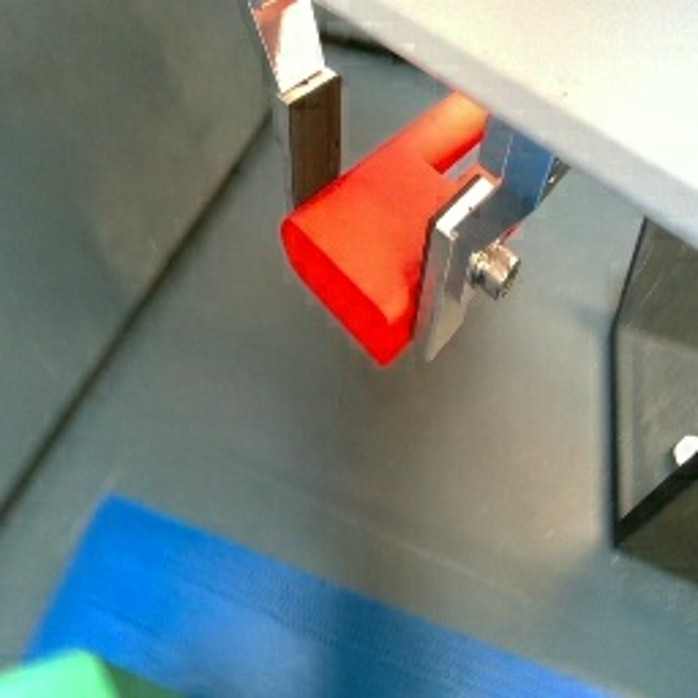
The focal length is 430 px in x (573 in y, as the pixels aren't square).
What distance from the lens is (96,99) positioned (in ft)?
0.63

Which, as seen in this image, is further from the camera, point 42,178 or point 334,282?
point 42,178

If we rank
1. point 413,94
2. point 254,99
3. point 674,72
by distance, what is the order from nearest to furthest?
point 674,72, point 254,99, point 413,94

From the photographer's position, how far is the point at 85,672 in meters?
0.05

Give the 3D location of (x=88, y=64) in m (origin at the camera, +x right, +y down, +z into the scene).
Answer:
(-0.114, -0.098, 0.191)

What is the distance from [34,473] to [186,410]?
59 mm

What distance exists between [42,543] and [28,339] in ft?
0.19

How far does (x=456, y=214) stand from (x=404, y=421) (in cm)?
7.9

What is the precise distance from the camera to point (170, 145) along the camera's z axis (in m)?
0.21

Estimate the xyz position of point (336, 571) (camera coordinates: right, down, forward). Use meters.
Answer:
(-0.002, 0.057, 0.149)

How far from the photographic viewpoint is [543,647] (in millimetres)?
137

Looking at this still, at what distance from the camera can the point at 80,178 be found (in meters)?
0.18

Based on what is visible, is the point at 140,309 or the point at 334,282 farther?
the point at 140,309

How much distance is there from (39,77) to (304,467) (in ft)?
0.54

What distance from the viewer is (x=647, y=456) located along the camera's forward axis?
0.525ft

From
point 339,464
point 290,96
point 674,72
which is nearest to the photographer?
point 674,72

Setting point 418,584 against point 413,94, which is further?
point 413,94

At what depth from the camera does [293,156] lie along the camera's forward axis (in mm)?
152

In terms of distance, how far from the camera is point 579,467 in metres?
0.17

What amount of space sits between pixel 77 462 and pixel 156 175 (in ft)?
0.35

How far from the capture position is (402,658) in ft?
0.30

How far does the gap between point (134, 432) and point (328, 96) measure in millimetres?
124

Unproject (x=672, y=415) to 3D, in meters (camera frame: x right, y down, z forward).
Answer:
(0.132, 0.019, 0.168)
